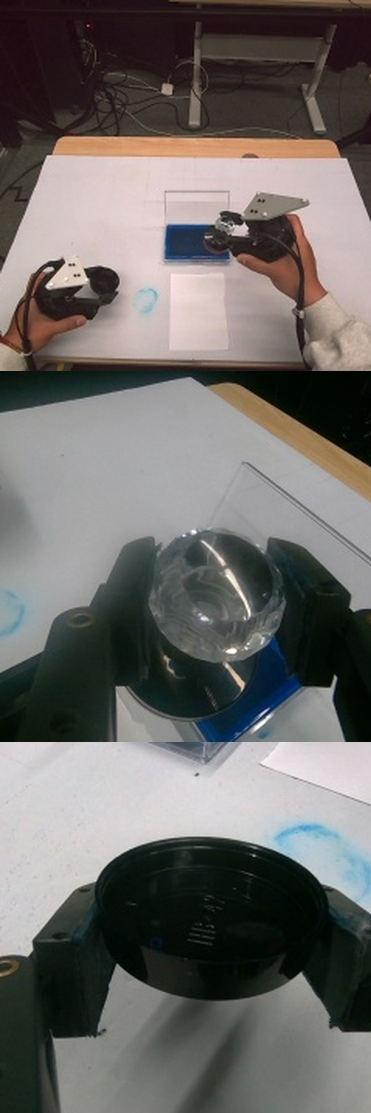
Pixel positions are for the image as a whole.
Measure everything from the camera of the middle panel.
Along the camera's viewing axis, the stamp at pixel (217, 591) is 0.088 m out.
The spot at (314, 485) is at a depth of 0.391 m.
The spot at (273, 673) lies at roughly 0.223 m from the camera.
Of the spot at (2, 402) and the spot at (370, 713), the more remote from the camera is the spot at (2, 402).
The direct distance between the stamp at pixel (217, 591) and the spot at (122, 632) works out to 0.027 m.
